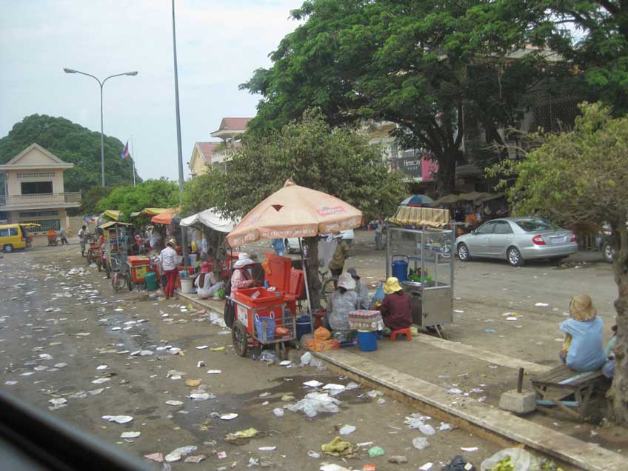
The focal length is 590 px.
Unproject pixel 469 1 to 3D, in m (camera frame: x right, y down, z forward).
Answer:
(6.15, -9.21, 23.28)

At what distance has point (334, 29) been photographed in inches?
1008

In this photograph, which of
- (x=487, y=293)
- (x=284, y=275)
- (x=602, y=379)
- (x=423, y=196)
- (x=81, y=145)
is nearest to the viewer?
(x=602, y=379)

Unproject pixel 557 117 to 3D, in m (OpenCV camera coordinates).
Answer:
(10.90, -5.29, 26.47)

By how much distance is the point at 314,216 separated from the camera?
9109 mm

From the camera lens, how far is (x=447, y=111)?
24766 millimetres

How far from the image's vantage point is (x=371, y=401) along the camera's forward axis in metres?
7.02

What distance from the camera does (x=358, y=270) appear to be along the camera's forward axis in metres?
19.7

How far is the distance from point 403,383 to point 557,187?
293 cm

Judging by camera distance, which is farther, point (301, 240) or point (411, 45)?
point (411, 45)

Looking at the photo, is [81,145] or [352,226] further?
[81,145]

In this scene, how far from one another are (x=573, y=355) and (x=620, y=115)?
15.9 meters

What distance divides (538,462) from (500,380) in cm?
229

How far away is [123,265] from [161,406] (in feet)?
44.5

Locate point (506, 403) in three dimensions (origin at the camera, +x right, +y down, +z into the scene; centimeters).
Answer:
(197, 171, 602)

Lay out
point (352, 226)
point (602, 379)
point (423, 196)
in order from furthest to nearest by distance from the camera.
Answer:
point (423, 196), point (352, 226), point (602, 379)

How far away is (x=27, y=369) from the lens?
377 inches

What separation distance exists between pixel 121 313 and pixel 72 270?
1311 cm

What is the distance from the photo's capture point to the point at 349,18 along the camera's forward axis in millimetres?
25656

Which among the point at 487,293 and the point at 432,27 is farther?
the point at 432,27

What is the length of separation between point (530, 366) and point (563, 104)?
71.5 ft

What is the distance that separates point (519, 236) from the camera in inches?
725

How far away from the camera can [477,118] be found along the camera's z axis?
26094mm
